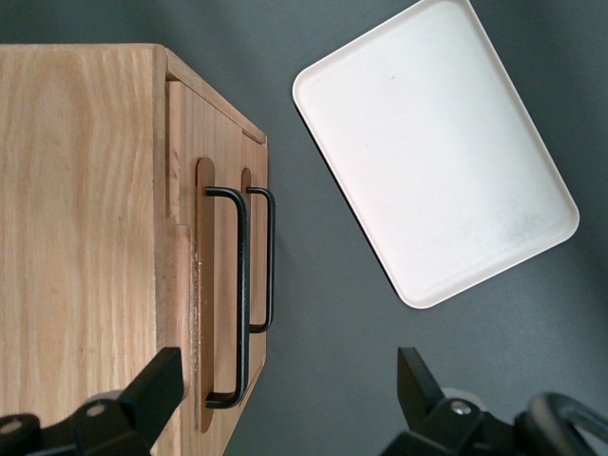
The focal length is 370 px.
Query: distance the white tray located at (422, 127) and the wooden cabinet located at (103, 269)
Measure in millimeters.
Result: Roughly 439 millimetres.
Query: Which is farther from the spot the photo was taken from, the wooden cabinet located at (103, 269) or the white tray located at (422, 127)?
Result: The white tray.
